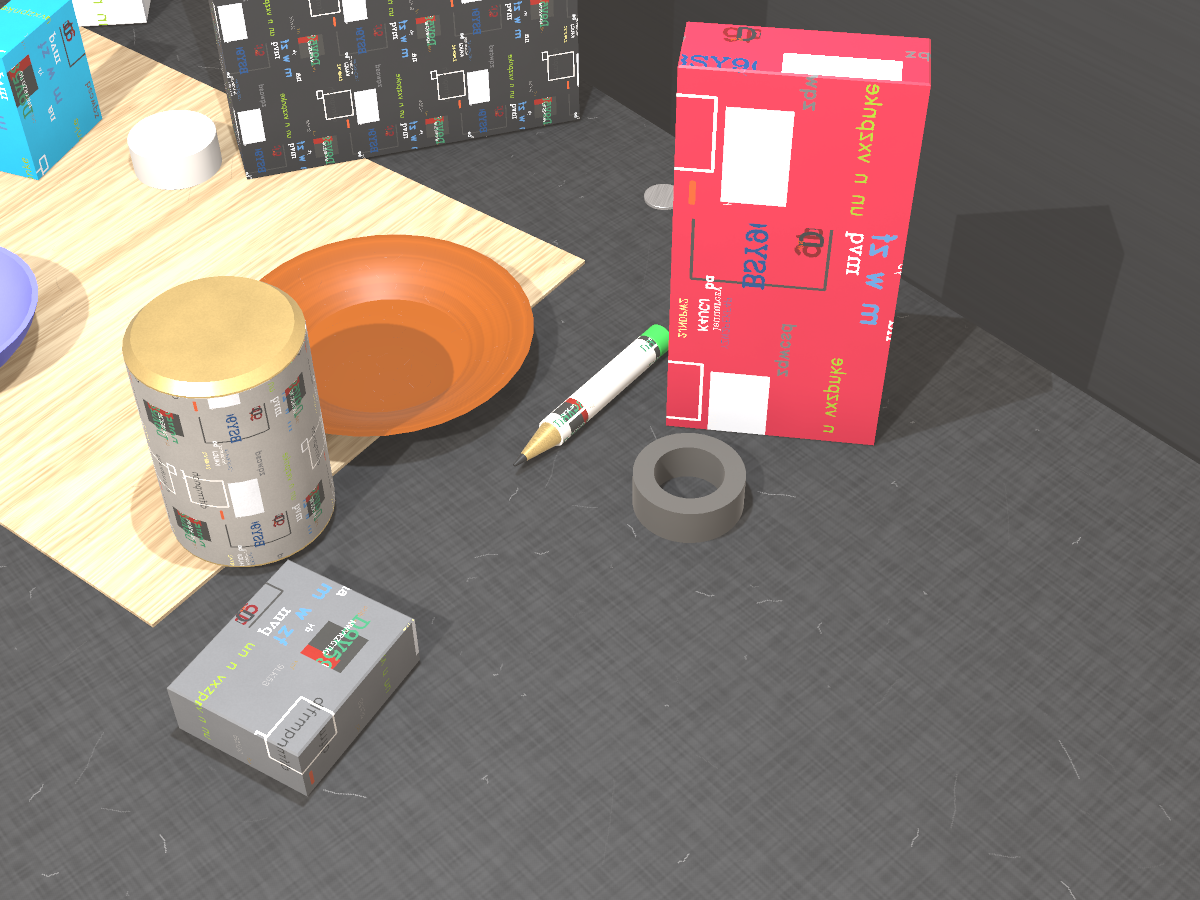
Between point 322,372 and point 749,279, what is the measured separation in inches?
8.78

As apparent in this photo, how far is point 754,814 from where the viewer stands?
2.089 ft

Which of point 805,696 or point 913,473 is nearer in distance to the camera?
point 805,696

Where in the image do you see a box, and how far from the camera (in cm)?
(295, 676), 64.9 cm

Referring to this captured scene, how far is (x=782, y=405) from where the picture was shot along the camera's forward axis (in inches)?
30.23

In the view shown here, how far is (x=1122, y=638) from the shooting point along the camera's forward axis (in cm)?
69.6

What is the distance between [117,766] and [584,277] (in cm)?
35.5

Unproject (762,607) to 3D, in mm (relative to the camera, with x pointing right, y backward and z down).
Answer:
(70, -709, 68)

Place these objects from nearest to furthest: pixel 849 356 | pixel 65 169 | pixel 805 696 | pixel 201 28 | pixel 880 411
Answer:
pixel 805 696 < pixel 849 356 < pixel 880 411 < pixel 65 169 < pixel 201 28

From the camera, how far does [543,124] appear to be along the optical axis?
962mm

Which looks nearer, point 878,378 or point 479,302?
point 878,378

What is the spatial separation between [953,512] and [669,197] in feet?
0.872

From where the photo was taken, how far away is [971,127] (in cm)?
110.4

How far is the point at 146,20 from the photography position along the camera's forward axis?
1.045 m

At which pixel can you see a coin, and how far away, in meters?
(660, 196), 0.914 meters

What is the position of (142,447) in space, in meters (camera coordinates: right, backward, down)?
(-0.216, -0.777, -0.001)

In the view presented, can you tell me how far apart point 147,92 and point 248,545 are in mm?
399

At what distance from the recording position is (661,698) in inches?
26.60

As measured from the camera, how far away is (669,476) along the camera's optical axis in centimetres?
76.2
